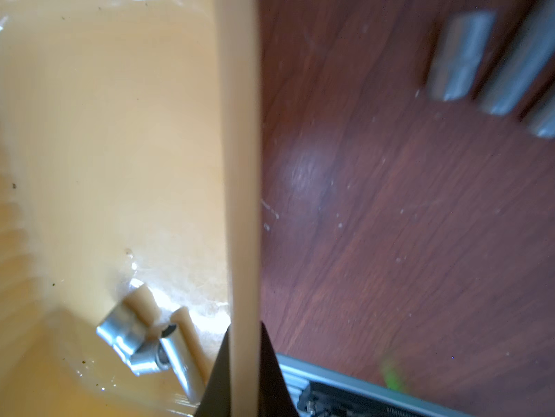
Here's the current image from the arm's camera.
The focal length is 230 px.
Kindly provide the distance between the surface at (464, 187) and the surface at (275, 272). I need it in meters. A rough figure will do.

Just about 0.12 m.

Quick one: depth of the surface at (369, 156)? I need it in meters. A rough figure will do.

I'd estimate 0.13 m.

What is the direct line distance between the surface at (369, 156) and the surface at (430, 65)? I need it in meters. A rough figure will do.

About 0.04 m apart.

Compute the depth of the surface at (430, 65) in camera coordinates. I need it in meters. A rough figure will do.

Maybe 0.10 m.

Is the surface at (495, 186) nearer to the point the photo was taken from than the surface at (275, 272)? Reply YES or NO.

YES

Tell me how far into the scene the surface at (451, 134) sits, measured from the camera. I need it in meters. A rough figure will do.

That's 0.12 m.

Camera distance of the surface at (119, 316)? I need it in meters. A rough figure will do.

Its depth is about 0.13 m.

